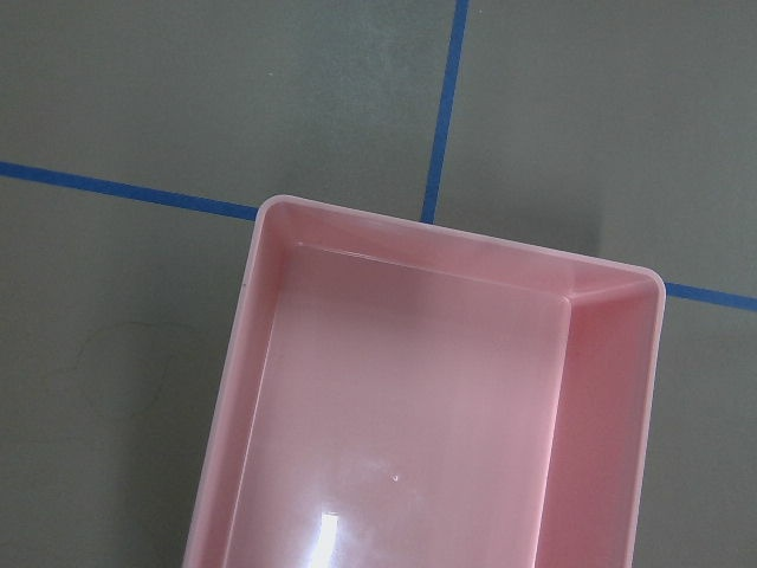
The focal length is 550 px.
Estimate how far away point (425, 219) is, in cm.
42.2
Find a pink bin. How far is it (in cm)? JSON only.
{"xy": [434, 399], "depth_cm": 40.9}
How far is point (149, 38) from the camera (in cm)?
41.4
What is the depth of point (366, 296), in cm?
41.1
